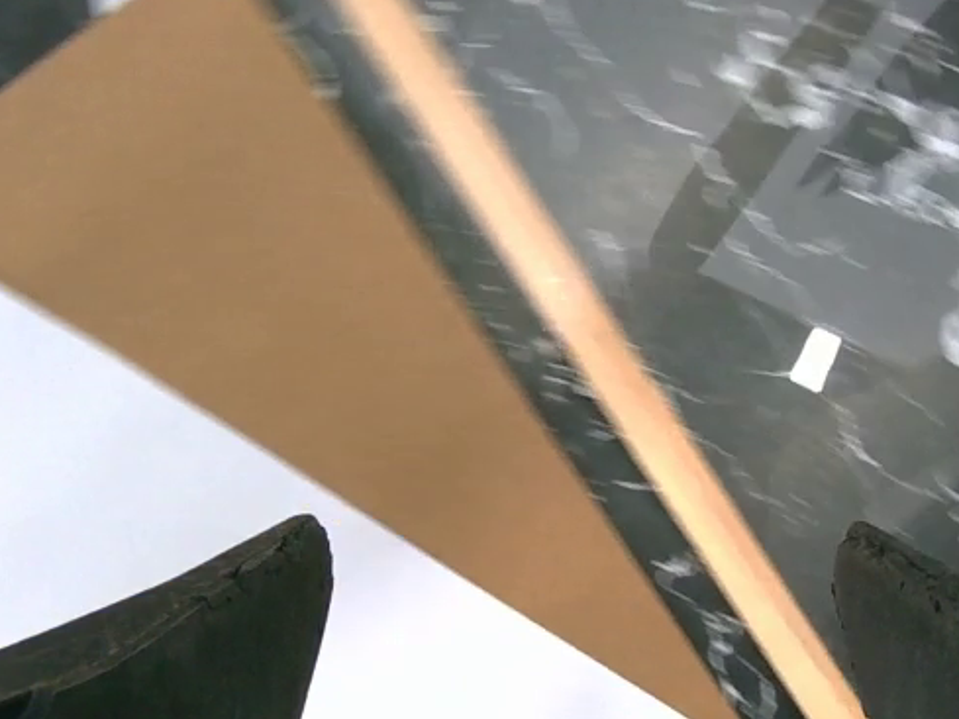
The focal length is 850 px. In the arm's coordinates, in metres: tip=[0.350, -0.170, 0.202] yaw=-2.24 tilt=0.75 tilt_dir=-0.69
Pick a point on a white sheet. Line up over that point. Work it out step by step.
White sheet: at (28, 484)
Spot straight below the gripper: (579, 419)
Gap right in the picture ≈ -0.217 m
Gap up in the picture ≈ -0.025 m
Picture right, in the arm's axes = (cos(yaw), sin(yaw)) = (cos(-2.24), sin(-2.24)) = (-0.620, -0.784)
Picture up, in the arm's axes = (-sin(yaw), cos(yaw)) = (0.784, -0.620)
Move = gap right × picture right + gap up × picture up = -0.217 × (-0.620, -0.784) + (-0.025) × (0.784, -0.620) = (0.115, 0.186) m
Goal = tip + move = (0.350, -0.170) + (0.115, 0.186) = (0.465, 0.016) m
Length of the move = √(0.115² + 0.186²) = 0.219 m
Lined up before the move (within 0.02 m)? 0.219 ≥ 0.02, so no
